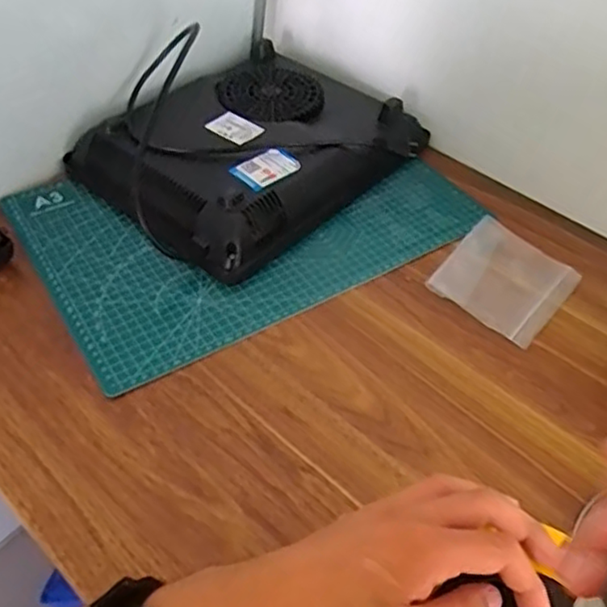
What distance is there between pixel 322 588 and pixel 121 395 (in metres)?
0.293

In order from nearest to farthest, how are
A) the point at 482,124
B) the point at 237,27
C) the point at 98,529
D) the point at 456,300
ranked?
the point at 98,529 → the point at 456,300 → the point at 482,124 → the point at 237,27

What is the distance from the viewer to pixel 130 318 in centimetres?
58.1

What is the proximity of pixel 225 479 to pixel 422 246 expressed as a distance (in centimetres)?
32.4

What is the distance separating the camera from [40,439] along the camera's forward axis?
19.42 inches

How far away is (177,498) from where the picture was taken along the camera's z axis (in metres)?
0.469

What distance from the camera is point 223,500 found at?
1.547 ft

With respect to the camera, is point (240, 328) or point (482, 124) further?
point (482, 124)

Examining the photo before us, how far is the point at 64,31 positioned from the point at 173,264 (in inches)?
11.02

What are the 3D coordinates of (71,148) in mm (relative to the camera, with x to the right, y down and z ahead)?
(-263, -176, 731)

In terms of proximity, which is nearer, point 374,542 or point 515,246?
point 374,542

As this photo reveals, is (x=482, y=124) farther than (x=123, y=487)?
Yes

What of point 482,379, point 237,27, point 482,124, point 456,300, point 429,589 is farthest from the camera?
point 237,27

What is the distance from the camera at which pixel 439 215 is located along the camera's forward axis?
69.7cm

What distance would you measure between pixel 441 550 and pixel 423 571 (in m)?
0.012

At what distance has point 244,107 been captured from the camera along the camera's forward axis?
29.62 inches

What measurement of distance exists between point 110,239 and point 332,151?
24.6 cm

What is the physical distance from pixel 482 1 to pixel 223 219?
0.388 meters

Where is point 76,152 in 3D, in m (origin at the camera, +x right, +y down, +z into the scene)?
(-0.252, -0.167, 0.713)

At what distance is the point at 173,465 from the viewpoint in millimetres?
486

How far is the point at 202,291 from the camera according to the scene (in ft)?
1.989

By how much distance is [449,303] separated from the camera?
61.5 centimetres

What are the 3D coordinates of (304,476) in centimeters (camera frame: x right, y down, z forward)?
(0.1, 13.0, 48.5)
